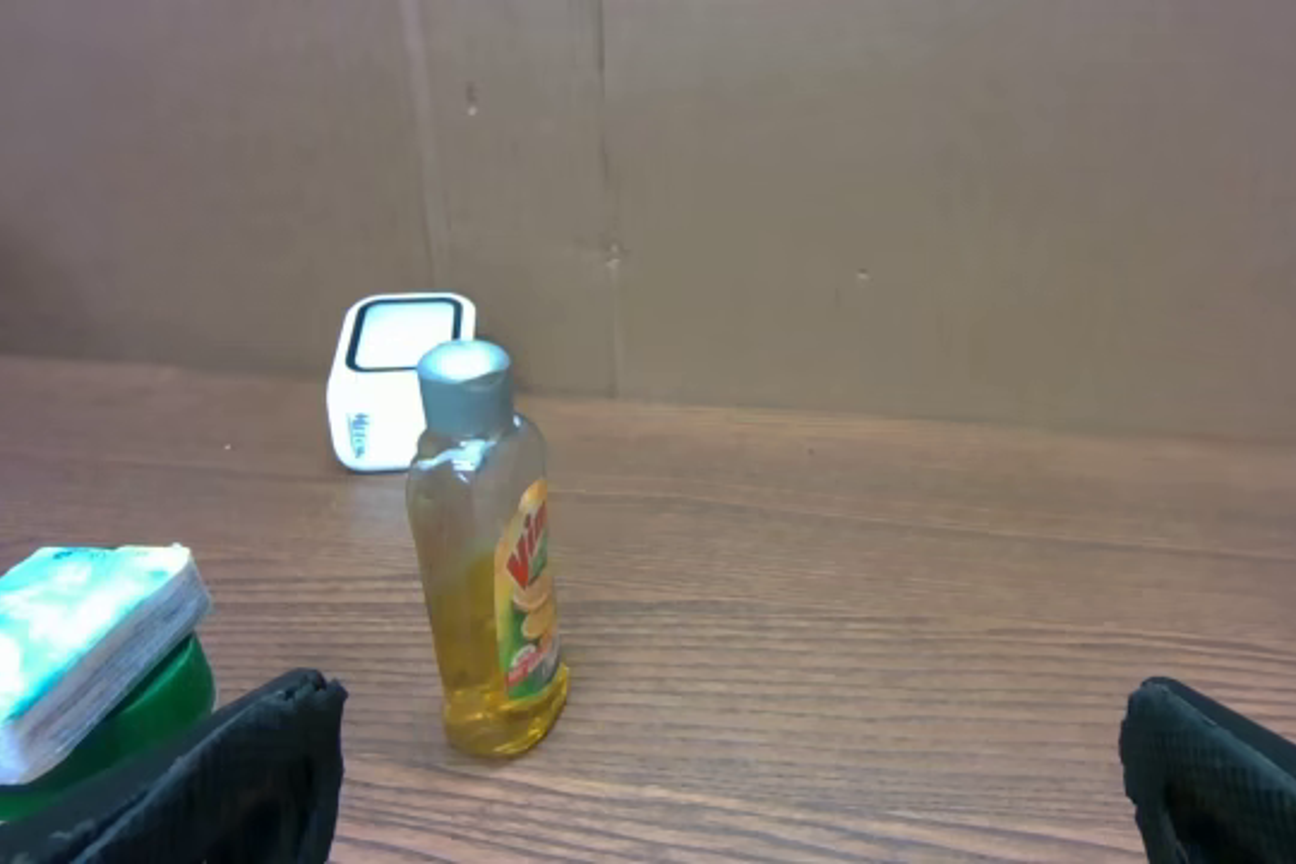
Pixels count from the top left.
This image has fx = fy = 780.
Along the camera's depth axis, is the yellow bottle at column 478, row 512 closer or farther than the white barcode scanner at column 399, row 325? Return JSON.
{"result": "closer"}

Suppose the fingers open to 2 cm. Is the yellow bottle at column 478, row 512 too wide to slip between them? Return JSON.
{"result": true}

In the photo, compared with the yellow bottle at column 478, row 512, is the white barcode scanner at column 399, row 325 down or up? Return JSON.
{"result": "up"}

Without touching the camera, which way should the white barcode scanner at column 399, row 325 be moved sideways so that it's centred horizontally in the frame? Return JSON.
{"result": "right"}

